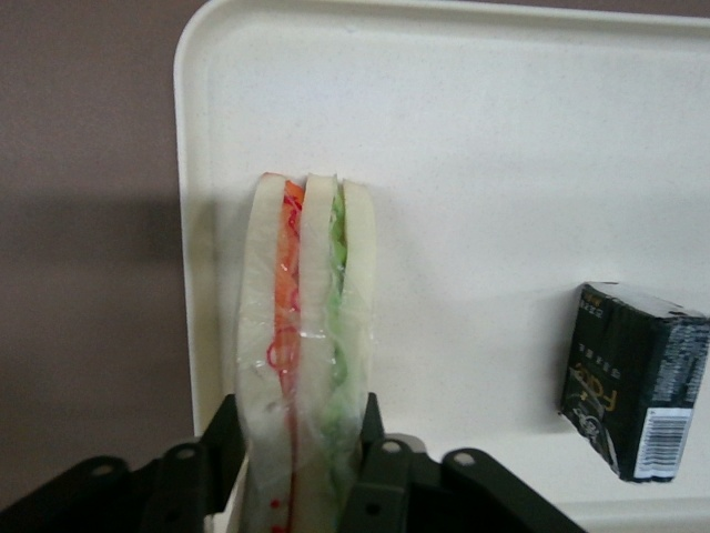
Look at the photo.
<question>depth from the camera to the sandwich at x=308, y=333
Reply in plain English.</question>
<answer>The range from the camera to the sandwich at x=308, y=333 is 12.8 cm.</answer>
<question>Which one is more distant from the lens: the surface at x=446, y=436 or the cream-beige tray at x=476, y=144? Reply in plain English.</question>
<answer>Seen from the camera, of the surface at x=446, y=436 and the cream-beige tray at x=476, y=144 the further one is the surface at x=446, y=436.</answer>
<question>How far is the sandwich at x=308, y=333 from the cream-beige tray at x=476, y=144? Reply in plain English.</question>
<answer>The 3D distance between the sandwich at x=308, y=333 and the cream-beige tray at x=476, y=144 comes to 12.1 cm.</answer>
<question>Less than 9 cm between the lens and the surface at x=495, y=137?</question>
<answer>no</answer>
